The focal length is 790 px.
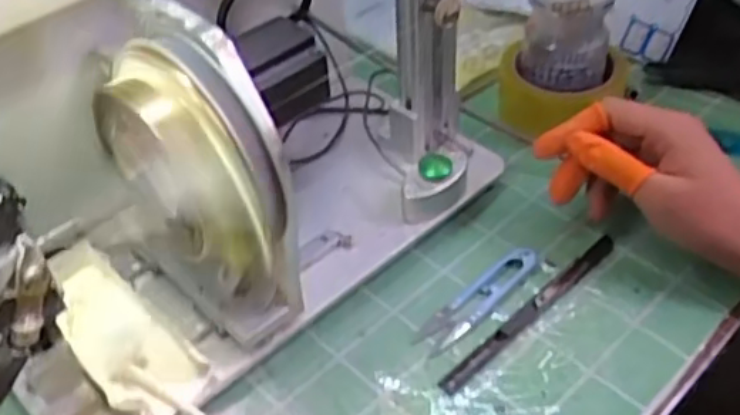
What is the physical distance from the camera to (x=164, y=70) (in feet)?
1.194

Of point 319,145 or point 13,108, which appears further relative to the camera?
point 319,145

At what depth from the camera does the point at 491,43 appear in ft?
2.272

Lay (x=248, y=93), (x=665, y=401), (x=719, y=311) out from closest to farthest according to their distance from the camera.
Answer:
(x=248, y=93)
(x=665, y=401)
(x=719, y=311)

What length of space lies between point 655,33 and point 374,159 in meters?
0.286

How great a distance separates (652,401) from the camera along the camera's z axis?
45.0cm

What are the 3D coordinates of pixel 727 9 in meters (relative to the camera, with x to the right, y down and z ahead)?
(0.315, -0.175, 0.695)

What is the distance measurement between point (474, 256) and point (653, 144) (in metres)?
0.137

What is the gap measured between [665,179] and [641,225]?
0.245 ft

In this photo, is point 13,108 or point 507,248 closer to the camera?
point 13,108

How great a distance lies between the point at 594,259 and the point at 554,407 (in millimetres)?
118

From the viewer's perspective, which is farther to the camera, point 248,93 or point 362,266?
point 362,266

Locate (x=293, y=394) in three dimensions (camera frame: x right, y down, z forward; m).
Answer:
(-0.045, 0.111, 0.467)

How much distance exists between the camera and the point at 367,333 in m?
0.495

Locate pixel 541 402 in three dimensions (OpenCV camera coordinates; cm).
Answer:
(9.9, 11.3, 45.5)

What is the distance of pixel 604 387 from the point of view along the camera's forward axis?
46.2 centimetres

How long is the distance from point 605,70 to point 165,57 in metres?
0.366

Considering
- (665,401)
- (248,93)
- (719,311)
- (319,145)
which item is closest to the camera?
(248,93)

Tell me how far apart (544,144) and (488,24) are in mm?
227

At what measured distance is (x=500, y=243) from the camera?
545 millimetres

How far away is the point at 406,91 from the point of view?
558 mm

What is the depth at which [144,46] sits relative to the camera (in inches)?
14.66

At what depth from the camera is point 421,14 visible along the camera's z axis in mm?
500
